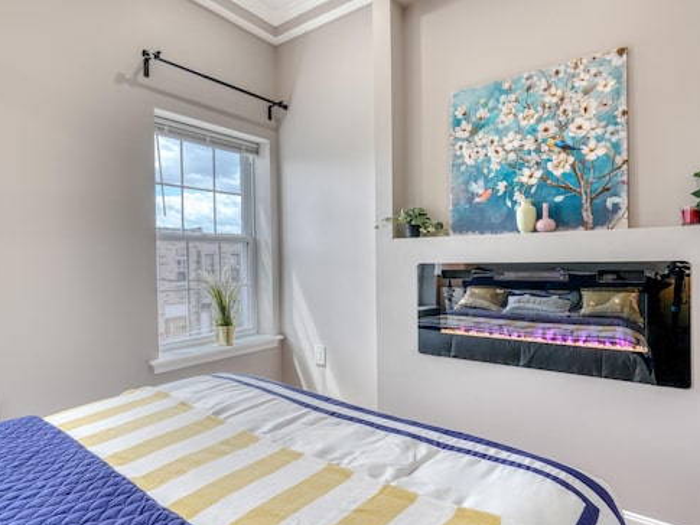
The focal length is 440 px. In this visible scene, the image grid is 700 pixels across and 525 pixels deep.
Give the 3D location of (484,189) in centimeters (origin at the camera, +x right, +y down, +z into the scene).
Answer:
(69, -37, 229)

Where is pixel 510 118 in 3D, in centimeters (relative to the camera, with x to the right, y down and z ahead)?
(79, -71, 220)

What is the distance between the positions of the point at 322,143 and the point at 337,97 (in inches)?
11.9

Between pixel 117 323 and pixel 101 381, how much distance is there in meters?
0.29

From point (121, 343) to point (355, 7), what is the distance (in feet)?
7.86

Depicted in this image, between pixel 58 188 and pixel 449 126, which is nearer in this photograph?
pixel 58 188

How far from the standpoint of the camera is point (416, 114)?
2531 mm

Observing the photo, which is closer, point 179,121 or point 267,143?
point 179,121

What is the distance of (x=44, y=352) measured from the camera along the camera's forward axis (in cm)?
198

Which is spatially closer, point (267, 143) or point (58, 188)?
point (58, 188)

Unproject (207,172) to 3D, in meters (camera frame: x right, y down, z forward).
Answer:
(-0.94, -0.59, 2.86)

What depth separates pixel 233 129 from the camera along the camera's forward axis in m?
2.84

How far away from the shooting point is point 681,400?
1.77 meters

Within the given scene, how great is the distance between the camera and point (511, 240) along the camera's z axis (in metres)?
2.10

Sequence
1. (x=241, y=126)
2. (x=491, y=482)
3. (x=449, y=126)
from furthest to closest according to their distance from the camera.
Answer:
(x=241, y=126) > (x=449, y=126) > (x=491, y=482)

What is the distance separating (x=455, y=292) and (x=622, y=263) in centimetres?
74

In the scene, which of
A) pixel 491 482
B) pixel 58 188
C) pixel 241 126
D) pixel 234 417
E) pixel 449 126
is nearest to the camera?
pixel 491 482

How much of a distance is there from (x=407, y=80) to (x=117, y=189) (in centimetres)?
171

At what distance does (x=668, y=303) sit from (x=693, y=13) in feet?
3.84

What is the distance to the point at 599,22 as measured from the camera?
6.58 feet

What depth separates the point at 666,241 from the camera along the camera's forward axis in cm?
176

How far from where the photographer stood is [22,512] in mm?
825

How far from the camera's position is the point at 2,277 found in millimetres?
1847
